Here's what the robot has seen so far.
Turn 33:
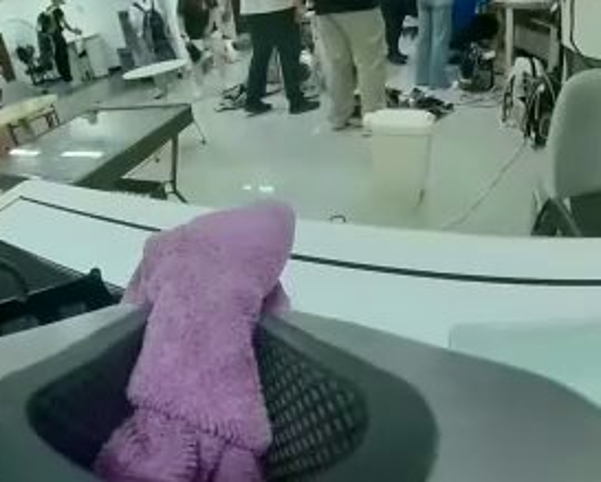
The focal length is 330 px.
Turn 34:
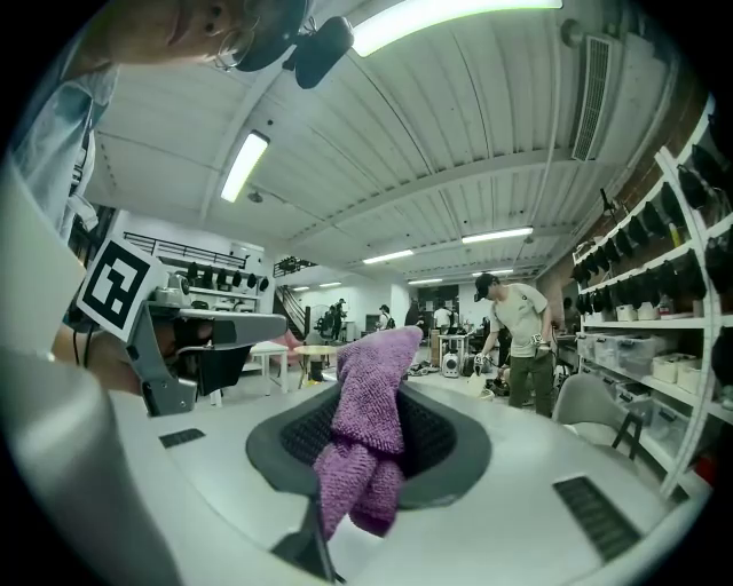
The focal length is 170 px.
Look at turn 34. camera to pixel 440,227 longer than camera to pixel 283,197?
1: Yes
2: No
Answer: 1
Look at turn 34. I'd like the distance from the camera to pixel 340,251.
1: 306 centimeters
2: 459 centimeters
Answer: 2
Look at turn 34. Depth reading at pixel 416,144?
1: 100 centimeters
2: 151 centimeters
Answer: 2
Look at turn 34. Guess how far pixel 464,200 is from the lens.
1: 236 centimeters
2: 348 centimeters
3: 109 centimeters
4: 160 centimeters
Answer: 1
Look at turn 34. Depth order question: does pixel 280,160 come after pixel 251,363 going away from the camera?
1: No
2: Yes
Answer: 1
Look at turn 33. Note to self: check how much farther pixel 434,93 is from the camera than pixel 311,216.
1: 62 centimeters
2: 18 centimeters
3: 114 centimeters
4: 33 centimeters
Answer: 3
